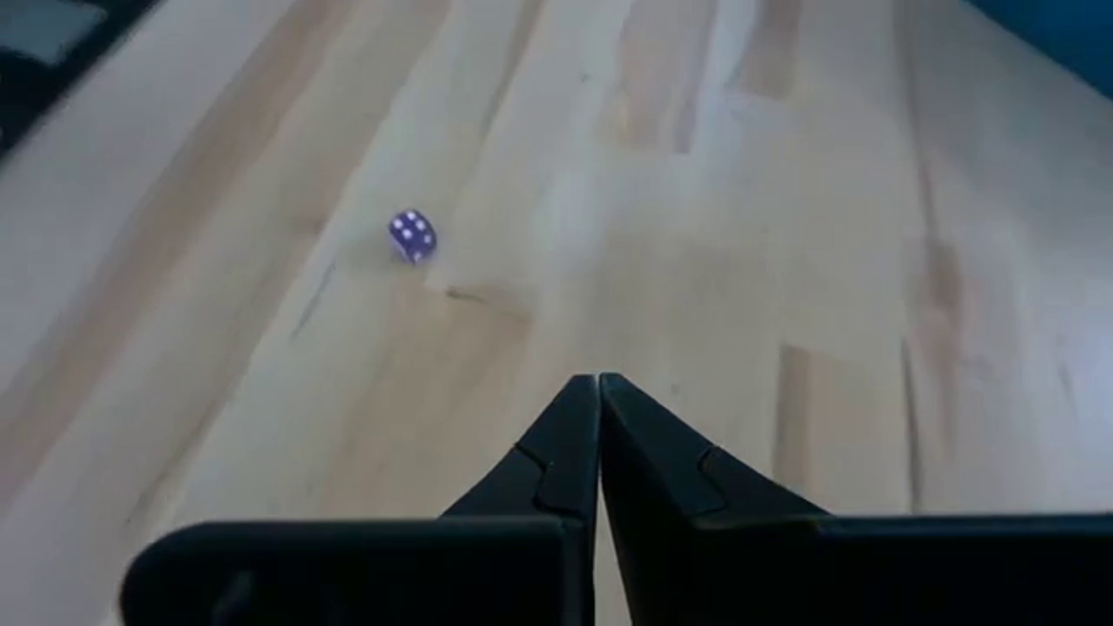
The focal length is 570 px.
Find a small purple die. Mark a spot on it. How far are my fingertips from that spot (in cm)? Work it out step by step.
Where the fingertips would meet: at (607, 408), depth ≈ 10.9 cm
Small purple die: at (411, 228), depth ≈ 20.6 cm
Ahead = object depth - fingertip depth = 20.6 - 10.9 = 9.7 cm
Right of the fingertips ≈ -6.2 cm
Down from the fingertips ≈ -4.9 cm
Total distance = sqrt(ahead^2 + right^2 + down^2) = sqrt(9.7^2 + (-6.2)^2 + (-4.9)^2) = 12.5 cm
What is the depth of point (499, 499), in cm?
6.1
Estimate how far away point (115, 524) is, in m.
0.165
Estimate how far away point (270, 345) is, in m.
0.195
